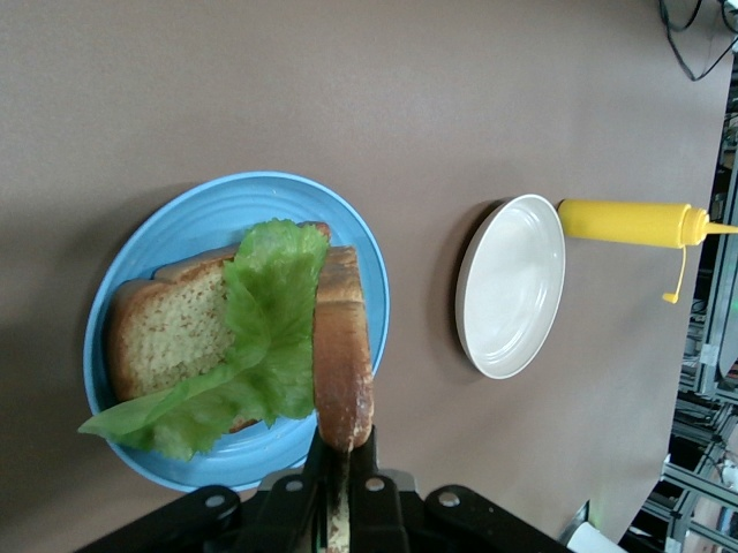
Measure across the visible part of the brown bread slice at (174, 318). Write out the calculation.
True size ≈ 6.3 cm
Opposite edges: (158, 269), (193, 376)
Apparent size = sqrt((193 - 158)^2 + (376 - 269)^2) = 113 px
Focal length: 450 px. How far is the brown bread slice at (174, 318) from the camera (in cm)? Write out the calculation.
Depth = focal length * true size / apparent size = 450 * 6.3 / 113 = 25.1 cm
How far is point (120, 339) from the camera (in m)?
0.225
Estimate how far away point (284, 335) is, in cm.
24.9
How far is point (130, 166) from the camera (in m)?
0.234
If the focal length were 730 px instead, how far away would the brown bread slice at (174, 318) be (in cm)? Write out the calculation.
Depth = focal length * true size / apparent size = 730 * 6.3 / 113 = 40.7 cm
